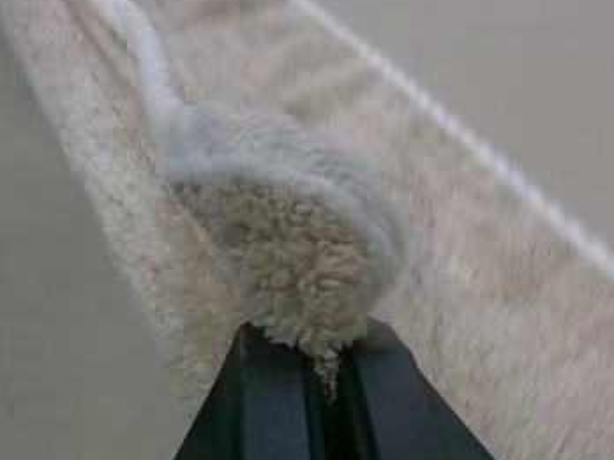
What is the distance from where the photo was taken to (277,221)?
8.1 centimetres

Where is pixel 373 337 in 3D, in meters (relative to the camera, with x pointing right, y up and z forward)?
(0.007, -0.012, 0.078)

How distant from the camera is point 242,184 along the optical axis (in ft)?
0.272

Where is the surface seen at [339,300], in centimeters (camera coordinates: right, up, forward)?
(0.3, -0.8, 7.7)

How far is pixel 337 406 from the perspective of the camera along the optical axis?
0.074 metres

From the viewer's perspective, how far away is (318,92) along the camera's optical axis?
257mm

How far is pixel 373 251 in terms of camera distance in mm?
80

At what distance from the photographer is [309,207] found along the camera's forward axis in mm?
80

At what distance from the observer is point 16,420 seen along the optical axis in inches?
7.42

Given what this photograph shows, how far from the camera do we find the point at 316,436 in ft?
0.222

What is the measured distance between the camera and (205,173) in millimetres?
87

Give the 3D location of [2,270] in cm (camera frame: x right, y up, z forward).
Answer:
(-10.3, -1.4, 22.5)
